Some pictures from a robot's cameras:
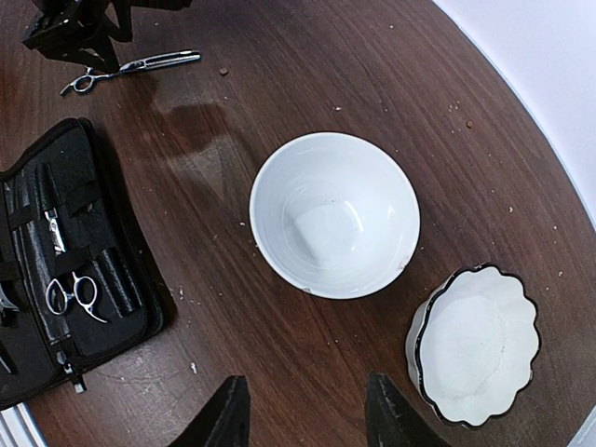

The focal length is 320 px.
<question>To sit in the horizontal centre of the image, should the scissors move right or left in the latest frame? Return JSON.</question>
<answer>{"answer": "right"}</answer>
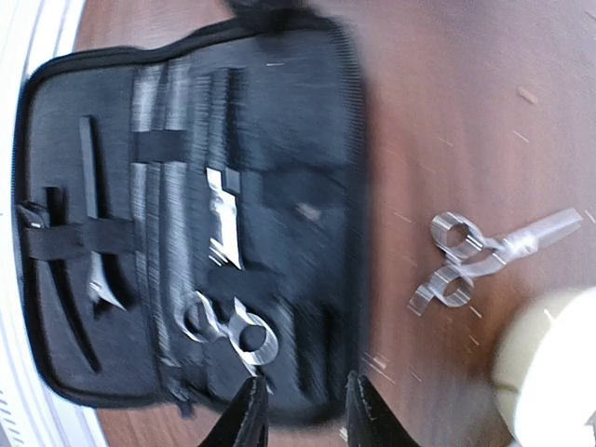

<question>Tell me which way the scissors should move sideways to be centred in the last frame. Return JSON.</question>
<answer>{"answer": "left"}</answer>
